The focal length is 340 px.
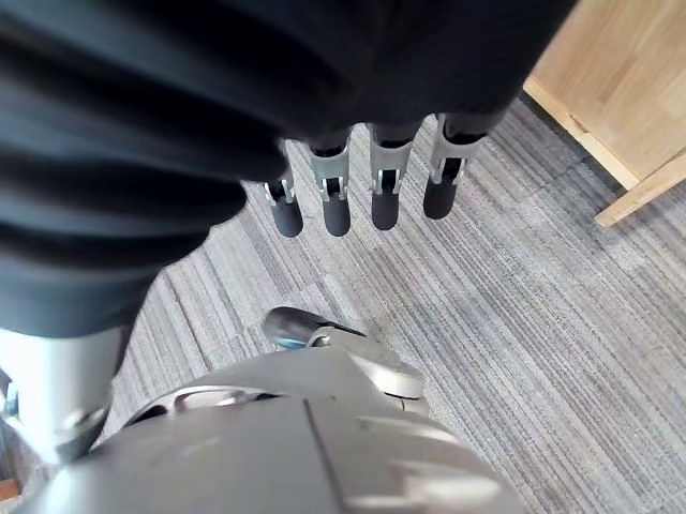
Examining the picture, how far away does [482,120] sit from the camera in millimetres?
100

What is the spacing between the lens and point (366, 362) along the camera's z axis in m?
0.285

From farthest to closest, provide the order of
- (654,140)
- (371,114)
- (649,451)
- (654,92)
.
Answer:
(649,451), (654,140), (654,92), (371,114)

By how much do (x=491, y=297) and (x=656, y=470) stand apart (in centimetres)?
31.3

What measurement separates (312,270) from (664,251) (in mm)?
531

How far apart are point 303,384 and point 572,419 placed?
1.747 feet

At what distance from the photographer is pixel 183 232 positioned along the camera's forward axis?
69mm

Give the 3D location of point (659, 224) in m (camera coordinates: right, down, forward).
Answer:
(0.493, -0.073, 0.498)

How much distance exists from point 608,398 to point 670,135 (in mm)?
351

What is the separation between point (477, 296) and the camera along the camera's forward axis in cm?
53.6

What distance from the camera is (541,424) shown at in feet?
1.616

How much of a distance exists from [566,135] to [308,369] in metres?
0.614

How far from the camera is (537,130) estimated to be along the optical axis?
0.556 m

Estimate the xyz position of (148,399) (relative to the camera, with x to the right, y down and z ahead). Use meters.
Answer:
(-0.333, 0.237, 0.635)

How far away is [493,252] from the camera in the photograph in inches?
21.30

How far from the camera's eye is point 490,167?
0.563 m

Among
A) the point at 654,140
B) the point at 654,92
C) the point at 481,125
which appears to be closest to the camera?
the point at 481,125

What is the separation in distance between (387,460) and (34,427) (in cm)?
8.7

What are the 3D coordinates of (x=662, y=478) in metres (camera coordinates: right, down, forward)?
(0.459, 0.280, 0.451)

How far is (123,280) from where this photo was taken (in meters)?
0.066

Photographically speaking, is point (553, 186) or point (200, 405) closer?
point (200, 405)

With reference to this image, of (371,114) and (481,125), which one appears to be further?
(481,125)

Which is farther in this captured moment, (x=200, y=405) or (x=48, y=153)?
(x=200, y=405)
